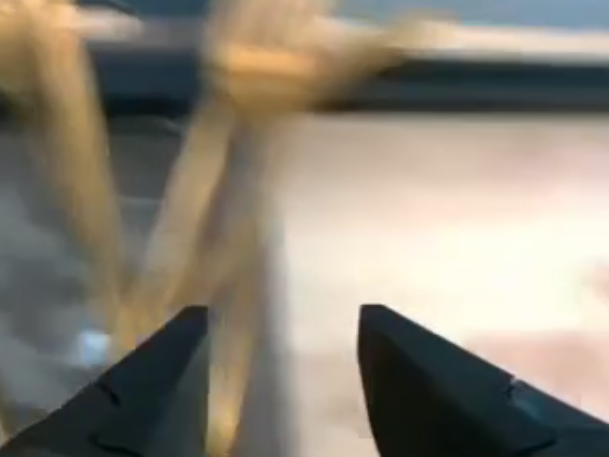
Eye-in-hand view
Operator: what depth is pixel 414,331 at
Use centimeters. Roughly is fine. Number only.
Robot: 10
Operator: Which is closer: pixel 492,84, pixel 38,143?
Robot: pixel 38,143
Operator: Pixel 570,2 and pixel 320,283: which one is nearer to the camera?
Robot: pixel 320,283
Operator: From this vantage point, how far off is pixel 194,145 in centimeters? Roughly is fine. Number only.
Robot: 23
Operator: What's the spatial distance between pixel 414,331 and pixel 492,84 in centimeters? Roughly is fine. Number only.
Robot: 20
